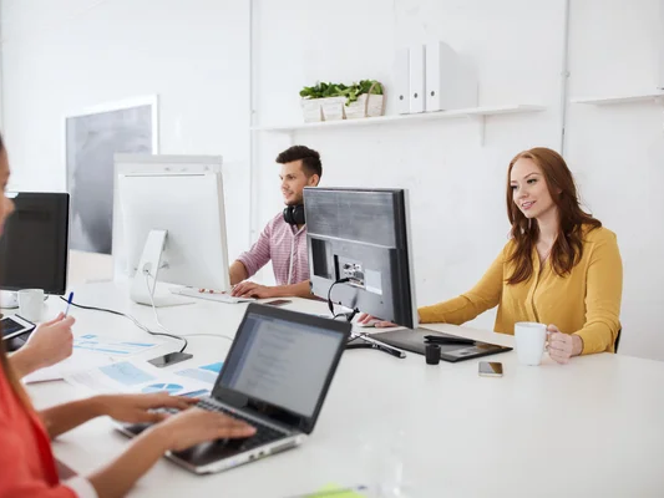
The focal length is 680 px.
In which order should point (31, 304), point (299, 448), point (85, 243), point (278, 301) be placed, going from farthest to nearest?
point (85, 243)
point (278, 301)
point (31, 304)
point (299, 448)

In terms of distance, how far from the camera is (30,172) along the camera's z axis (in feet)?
22.1

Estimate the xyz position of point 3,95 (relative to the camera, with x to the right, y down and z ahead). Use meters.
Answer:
(-3.36, -1.57, 6.93)

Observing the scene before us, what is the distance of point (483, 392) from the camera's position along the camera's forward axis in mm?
1436

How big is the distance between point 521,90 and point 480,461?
231 centimetres

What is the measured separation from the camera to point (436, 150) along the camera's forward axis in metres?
3.40

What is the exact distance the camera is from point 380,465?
3.48 feet

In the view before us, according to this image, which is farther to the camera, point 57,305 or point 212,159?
point 212,159

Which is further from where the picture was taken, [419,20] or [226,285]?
[419,20]

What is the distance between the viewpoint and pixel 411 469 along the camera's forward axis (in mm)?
1041

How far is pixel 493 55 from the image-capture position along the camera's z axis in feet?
10.3

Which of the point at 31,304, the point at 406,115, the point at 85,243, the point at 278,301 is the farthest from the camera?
the point at 85,243

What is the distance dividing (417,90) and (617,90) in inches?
33.5

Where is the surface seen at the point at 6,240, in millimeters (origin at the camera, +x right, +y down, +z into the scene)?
(-1054, -26, 2197)

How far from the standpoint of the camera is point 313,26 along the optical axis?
3977mm

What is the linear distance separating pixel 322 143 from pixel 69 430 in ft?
9.78

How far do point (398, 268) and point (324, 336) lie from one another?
0.52 m

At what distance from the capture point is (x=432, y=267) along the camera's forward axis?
3470mm

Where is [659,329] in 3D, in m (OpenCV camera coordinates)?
(1.31, 0.32, 2.74)

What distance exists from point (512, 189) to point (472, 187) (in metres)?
0.91

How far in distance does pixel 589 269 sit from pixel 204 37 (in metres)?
3.44

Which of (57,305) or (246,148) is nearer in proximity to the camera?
(57,305)

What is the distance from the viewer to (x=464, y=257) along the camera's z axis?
333 cm
